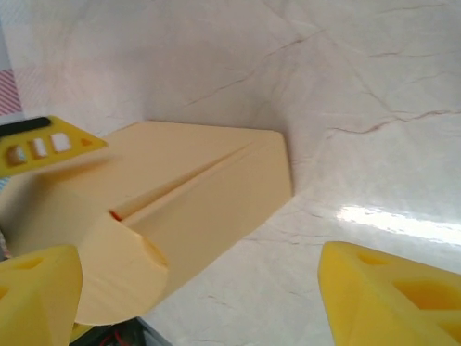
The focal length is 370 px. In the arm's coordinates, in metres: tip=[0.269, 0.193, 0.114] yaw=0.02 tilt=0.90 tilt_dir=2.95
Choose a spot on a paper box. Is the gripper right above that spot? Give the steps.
Paper box: at (187, 188)
Going straight down, the gripper lands at: (387, 158)
Gap right in the image ≈ -0.049 m
Gap up in the image ≈ -0.009 m
Image right, in the arm's axes = (cos(yaw), sin(yaw)) = (cos(0.02), sin(0.02)) = (1.000, 0.020)
Image up, in the arm's axes = (-sin(yaw), cos(yaw)) = (-0.020, 1.000)
Move = gap right × image right + gap up × image up = -0.049 × (1.000, 0.020) + (-0.009) × (-0.020, 1.000) = (-0.049, -0.010) m
Target = tip + move = (0.269, 0.193) + (-0.049, -0.010) = (0.220, 0.183) m
Distance to move = √((-0.049)² + (-0.010)²) = 0.050 m
Lined up (within 0.02 m)? 0.050 ≥ 0.02, so no
